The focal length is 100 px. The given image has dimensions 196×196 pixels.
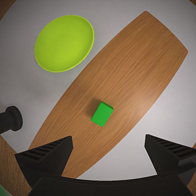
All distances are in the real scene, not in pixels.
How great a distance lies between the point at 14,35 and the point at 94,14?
0.32 meters

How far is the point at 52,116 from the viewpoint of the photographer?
0.917 feet

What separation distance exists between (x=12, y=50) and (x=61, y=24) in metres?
0.22

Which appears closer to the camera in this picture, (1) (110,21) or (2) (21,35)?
(1) (110,21)

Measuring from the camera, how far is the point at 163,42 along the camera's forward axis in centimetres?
23.9

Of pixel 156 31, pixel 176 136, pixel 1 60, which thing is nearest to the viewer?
pixel 156 31

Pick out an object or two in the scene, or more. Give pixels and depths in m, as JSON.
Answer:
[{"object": "bowl", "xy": [64, 43], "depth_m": 0.257}, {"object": "block", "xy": [102, 114], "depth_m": 0.232}]

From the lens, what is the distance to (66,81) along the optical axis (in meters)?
0.27

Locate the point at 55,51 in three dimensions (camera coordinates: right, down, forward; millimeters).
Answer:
(-122, -131, 260)

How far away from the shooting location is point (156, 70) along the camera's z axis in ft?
0.82

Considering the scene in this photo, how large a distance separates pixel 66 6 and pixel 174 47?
386mm

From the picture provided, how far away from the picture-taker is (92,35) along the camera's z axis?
0.723ft

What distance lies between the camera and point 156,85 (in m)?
0.25

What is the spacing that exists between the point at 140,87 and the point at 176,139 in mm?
229

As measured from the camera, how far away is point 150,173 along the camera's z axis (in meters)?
0.28

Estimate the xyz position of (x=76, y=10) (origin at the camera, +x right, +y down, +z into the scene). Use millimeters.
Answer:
(-76, -282, 249)

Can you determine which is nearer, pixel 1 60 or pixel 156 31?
pixel 156 31

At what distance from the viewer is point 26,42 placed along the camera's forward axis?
0.27 metres
